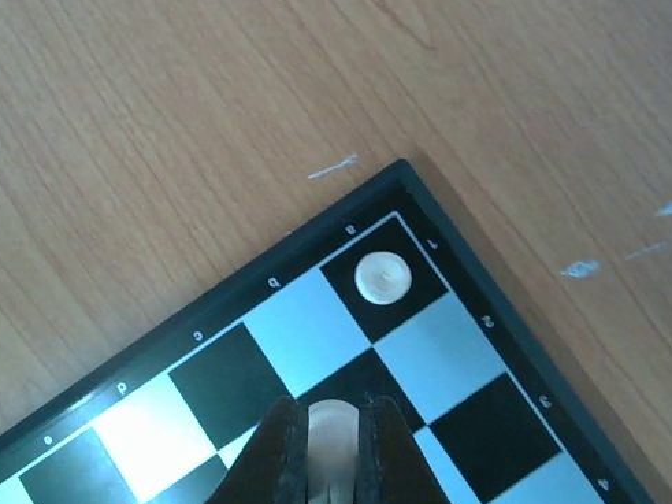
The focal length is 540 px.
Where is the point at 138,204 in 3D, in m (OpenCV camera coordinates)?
(-0.076, -0.018, 0.204)

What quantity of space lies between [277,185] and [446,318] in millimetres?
79

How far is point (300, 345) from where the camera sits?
181mm

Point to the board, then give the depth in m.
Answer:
[489, 438], 0.177 m

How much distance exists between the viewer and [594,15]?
0.20 metres

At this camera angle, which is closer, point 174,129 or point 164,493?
point 164,493

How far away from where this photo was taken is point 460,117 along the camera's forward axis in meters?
0.20

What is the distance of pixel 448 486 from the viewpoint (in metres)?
0.18

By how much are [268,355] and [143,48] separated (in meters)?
0.13

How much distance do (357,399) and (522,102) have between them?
4.85 inches

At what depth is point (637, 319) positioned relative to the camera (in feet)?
0.63

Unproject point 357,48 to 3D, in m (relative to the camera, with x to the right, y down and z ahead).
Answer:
(0.008, -0.078, 0.203)

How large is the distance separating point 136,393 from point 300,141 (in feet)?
0.35

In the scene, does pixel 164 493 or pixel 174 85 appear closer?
pixel 164 493

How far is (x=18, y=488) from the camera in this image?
0.18 metres

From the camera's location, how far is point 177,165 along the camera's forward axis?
0.20 meters

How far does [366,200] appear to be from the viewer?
18.3 cm
